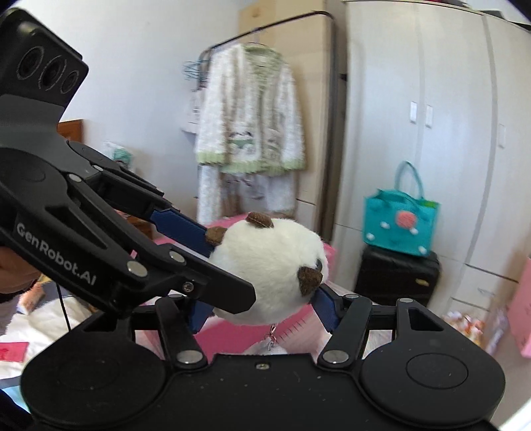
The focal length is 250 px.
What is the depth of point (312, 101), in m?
1.20
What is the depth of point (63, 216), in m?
0.06
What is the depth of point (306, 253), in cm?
13.2
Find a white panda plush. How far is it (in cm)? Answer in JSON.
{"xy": [277, 255], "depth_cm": 12.9}
